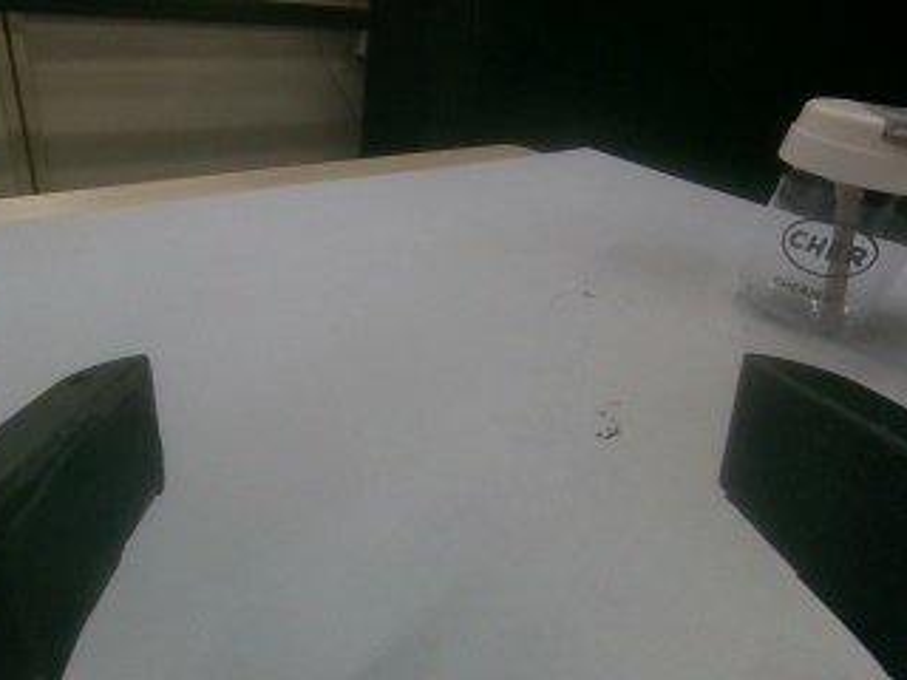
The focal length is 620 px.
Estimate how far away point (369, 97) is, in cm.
168.2
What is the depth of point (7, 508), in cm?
6.1
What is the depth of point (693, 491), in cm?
22.4
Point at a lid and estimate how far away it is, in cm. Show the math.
Location: (885, 148)
Endpoints: (875, 187), (888, 109)
Apparent size = sqrt((888 - 875)^2 + (187 - 109)^2) = 79 px
Real size: about 3.6 cm
Distance from the camera = focal length * real size / apparent size = 620 * 3.6 / 79 = 28.3 cm
